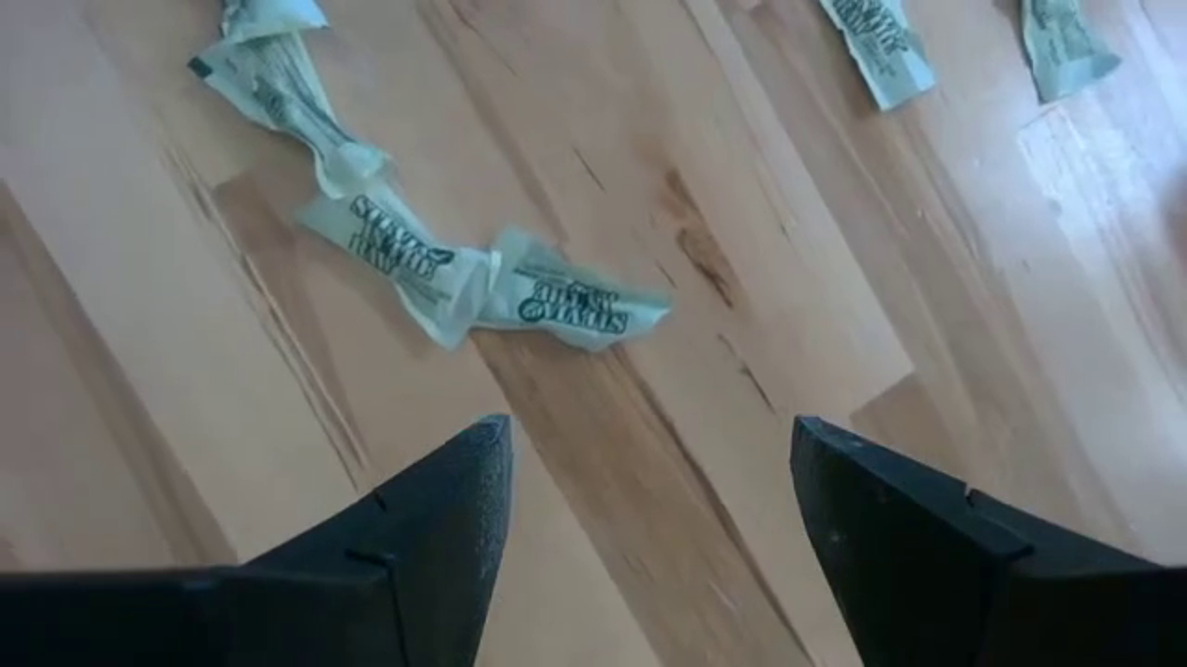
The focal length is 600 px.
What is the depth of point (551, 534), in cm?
18.9
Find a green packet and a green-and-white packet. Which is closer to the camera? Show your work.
Green packet: at (553, 297), depth ≈ 19.0 cm
Green-and-white packet: at (1072, 62), depth ≈ 24.0 cm
Depths: 19.0 < 24.0
Closer to the camera: green packet
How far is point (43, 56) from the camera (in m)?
0.167
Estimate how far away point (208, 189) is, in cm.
17.3
